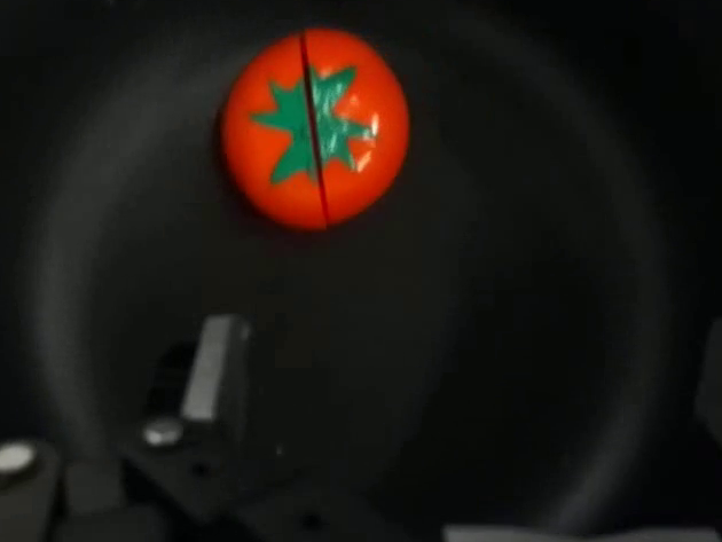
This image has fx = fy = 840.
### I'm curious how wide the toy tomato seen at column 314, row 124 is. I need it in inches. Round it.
2 in

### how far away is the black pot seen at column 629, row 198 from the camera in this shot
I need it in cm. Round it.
27 cm

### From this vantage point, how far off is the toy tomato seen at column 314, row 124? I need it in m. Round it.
0.25 m

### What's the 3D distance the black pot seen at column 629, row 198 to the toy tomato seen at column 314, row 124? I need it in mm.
107 mm

